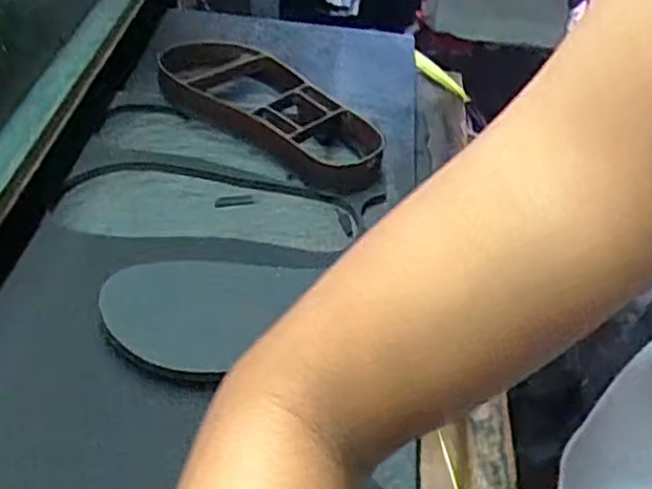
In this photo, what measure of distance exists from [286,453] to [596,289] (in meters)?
0.122

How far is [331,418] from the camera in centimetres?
26.5

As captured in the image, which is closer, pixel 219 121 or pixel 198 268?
pixel 198 268

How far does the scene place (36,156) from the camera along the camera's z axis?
60.4 centimetres

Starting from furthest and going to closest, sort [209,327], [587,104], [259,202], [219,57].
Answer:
1. [219,57]
2. [259,202]
3. [209,327]
4. [587,104]

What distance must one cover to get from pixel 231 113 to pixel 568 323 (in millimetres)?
587

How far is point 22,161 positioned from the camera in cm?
58.2

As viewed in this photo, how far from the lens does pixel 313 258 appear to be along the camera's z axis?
0.652 m

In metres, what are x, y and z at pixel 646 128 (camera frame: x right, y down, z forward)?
(0.093, -0.034, 0.214)

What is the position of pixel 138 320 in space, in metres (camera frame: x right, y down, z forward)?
(-0.145, 0.059, 0.556)

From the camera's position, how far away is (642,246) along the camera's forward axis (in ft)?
0.742

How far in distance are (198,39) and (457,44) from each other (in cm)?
179.1

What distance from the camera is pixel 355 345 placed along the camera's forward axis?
26.2cm

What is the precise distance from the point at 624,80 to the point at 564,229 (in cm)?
4.7

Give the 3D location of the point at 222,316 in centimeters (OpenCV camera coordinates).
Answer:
(-8.2, 5.7, 57.1)

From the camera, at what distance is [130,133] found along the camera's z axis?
77.3 centimetres

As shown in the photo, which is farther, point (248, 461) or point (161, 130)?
point (161, 130)

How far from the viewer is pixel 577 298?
0.773 feet

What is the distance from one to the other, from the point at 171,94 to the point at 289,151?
166 millimetres

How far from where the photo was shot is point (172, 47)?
31.96 inches

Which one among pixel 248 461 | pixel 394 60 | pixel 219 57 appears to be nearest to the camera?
pixel 248 461

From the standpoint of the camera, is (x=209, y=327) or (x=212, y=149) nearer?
(x=209, y=327)

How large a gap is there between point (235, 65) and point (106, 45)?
0.143 m
